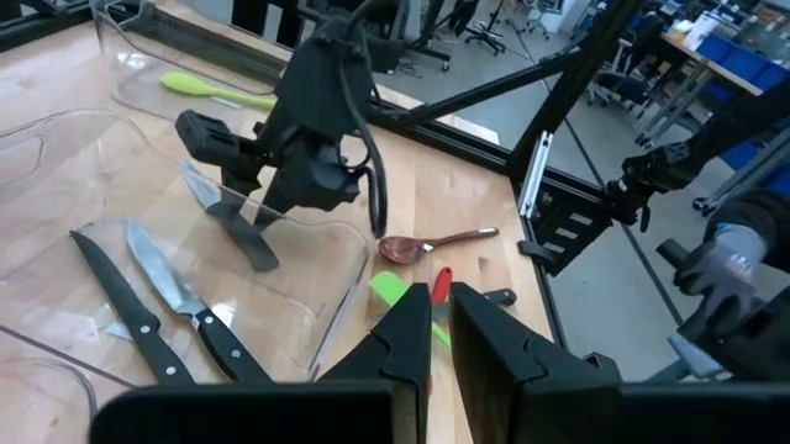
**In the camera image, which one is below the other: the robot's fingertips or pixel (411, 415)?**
In the camera image, pixel (411, 415) is below the robot's fingertips.

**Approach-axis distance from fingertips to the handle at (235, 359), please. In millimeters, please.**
Estimated 142 mm.

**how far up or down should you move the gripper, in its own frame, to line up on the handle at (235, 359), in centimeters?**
In gripper coordinates, the vertical correction needed to align with the handle at (235, 359) is 13.4 cm down.

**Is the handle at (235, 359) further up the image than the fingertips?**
No.

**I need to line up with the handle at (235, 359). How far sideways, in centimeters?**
Roughly 12.9 cm to the left for the handle at (235, 359).

